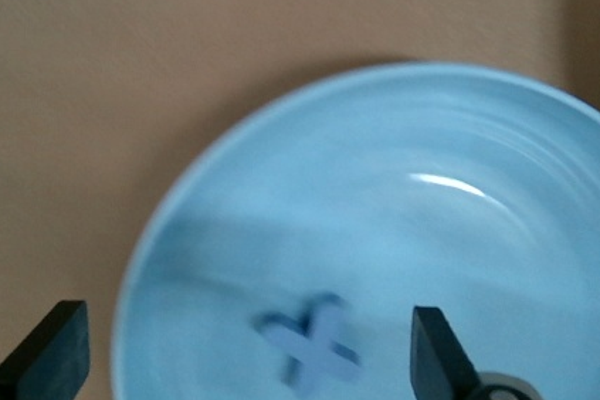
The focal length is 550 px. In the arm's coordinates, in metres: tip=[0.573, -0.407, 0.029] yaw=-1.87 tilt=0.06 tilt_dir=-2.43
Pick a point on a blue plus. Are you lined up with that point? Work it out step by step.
Blue plus: pixel (311, 345)
Where the gripper would land: (252, 290)
Gap right in the picture ≈ 0.020 m
Gap up in the picture ≈ -0.021 m
Picture right, in the arm's axes = (cos(yaw), sin(yaw)) = (cos(-1.87), sin(-1.87)) = (-0.295, -0.956)
Picture up, in the arm's axes = (-sin(yaw), cos(yaw)) = (0.956, -0.295)
Move = gap right · picture right + gap up · picture up = 0.020 · (-0.295, -0.956) + (-0.021) · (0.956, -0.295) = (-0.026, -0.013) m
Goal = tip + move = (0.573, -0.407) + (-0.026, -0.013) = (0.547, -0.420) m
Length of the move = √((-0.026)² + (-0.013)²) = 0.029 m
Lined up (within 0.02 m)? 0.029 ≥ 0.02, so no
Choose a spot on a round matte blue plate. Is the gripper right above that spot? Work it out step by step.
Round matte blue plate: pixel (461, 189)
Where the gripper would land: (252, 290)
Gap right in the picture ≈ 0.074 m
Gap up in the picture ≈ 0.035 m
Picture right, in the arm's axes = (cos(yaw), sin(yaw)) = (cos(-1.87), sin(-1.87)) = (-0.295, -0.956)
Picture up, in the arm's axes = (-sin(yaw), cos(yaw)) = (0.956, -0.295)
Move = gap right · picture right + gap up · picture up = 0.074 · (-0.295, -0.956) + 0.035 · (0.956, -0.295) = (0.012, -0.081) m
Goal = tip + move = (0.573, -0.407) + (0.012, -0.081) = (0.585, -0.488) m
Length of the move = √(0.012² + (-0.081)²) = 0.082 m
Lined up (within 0.02 m)? 0.082 ≥ 0.02, so no
